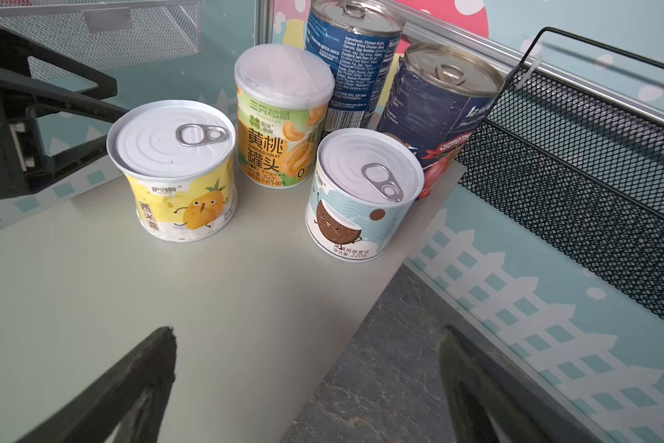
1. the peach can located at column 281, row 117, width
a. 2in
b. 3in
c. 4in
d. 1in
b.
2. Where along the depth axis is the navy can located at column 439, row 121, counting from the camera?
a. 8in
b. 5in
a.
